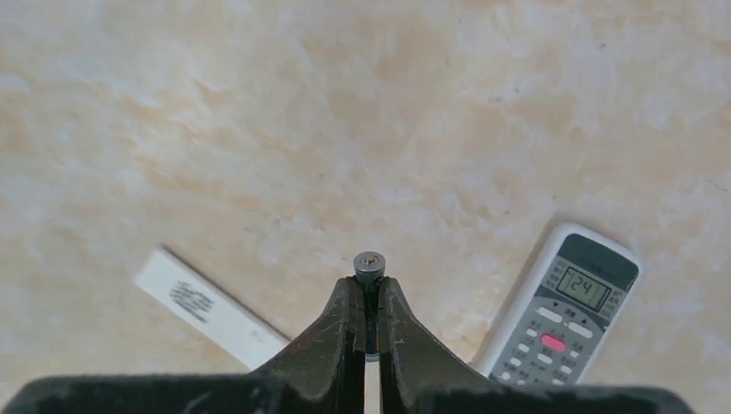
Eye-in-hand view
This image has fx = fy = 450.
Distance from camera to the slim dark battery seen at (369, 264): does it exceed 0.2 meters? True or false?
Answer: false
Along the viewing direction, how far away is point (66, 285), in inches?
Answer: 11.5
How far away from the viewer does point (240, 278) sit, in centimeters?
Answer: 28.1
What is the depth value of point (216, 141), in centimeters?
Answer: 28.0
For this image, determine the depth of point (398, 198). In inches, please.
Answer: 10.7
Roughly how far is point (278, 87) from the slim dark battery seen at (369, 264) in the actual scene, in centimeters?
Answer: 17.5
